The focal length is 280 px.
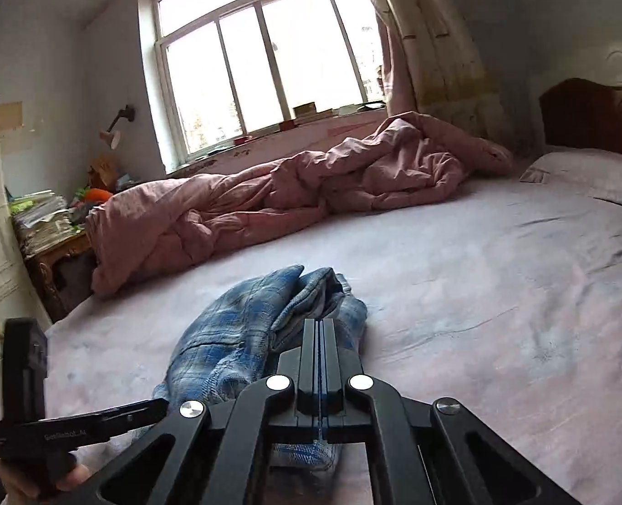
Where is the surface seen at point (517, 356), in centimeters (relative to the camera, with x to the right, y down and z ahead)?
(18.8, 9.6, 19.1)

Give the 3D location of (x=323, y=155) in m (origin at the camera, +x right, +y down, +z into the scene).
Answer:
(0.039, -0.311, 0.863)

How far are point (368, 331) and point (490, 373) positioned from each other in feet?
0.490

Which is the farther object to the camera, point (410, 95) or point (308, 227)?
point (410, 95)

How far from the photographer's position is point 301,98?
143.3 cm

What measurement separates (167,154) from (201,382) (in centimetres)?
177.0

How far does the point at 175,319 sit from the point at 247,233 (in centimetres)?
36.8

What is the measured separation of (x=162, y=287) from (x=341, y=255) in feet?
1.463

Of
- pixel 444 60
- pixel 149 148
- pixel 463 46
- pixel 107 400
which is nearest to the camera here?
pixel 107 400

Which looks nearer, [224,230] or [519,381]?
[519,381]

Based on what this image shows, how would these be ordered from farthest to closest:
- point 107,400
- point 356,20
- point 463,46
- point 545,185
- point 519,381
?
point 356,20
point 463,46
point 545,185
point 107,400
point 519,381

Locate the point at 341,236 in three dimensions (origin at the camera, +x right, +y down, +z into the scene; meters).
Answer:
(0.072, -0.038, 0.667)

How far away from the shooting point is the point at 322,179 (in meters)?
0.849

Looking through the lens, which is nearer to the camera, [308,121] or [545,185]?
[545,185]

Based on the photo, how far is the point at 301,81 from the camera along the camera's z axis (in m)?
1.397

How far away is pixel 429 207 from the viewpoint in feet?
2.303

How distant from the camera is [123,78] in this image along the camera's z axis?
1.305 m

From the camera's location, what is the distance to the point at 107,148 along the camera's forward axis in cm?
143.8

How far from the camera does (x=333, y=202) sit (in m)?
0.856

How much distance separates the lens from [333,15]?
3.933 feet

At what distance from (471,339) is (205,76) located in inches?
75.18

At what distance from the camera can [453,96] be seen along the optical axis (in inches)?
41.55

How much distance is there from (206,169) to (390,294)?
4.659 ft
